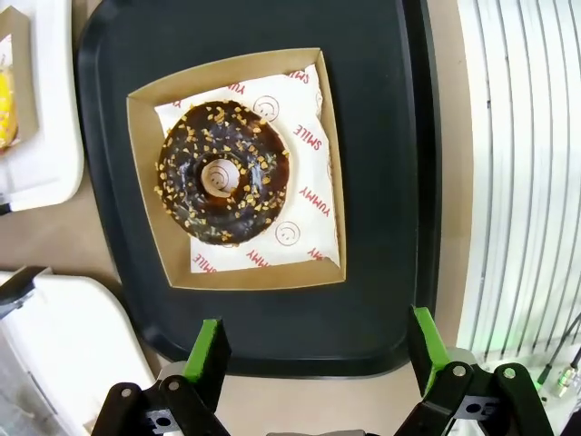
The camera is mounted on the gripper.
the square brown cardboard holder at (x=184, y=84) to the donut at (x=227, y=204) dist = 8.5 centimeters
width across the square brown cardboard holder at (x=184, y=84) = 13.6 centimeters
